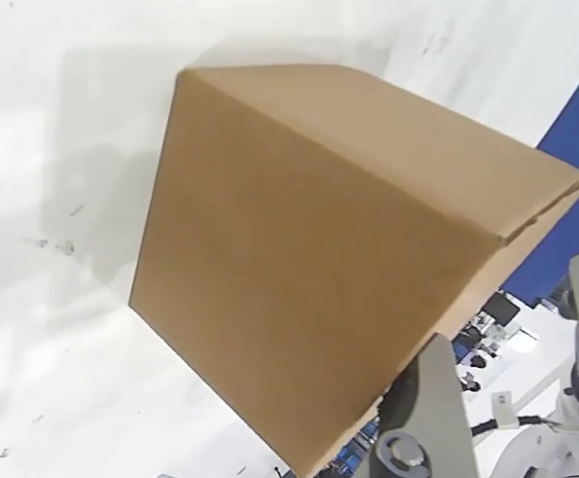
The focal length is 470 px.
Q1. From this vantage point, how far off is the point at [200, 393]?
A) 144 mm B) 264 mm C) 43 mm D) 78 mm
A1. B

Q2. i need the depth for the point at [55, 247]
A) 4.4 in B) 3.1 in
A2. A

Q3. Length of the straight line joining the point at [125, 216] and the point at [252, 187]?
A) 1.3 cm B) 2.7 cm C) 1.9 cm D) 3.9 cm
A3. D

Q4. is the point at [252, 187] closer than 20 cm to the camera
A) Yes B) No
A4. A

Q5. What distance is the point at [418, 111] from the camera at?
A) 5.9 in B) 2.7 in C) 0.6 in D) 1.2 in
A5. A

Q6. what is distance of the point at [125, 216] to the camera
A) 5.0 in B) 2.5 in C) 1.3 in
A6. A

